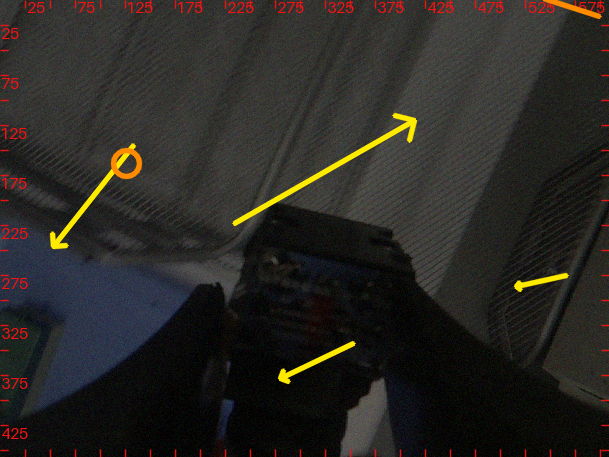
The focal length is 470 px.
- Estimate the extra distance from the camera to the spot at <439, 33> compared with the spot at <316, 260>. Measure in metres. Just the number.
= 0.253
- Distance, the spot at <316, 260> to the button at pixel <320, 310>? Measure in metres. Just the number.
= 0.012
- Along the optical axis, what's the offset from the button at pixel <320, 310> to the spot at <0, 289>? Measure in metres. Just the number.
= 0.312
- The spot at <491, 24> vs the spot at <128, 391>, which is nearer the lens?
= spot at <128, 391>
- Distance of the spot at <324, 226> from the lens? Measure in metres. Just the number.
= 0.125
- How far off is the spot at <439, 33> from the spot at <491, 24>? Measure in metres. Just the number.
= 0.038
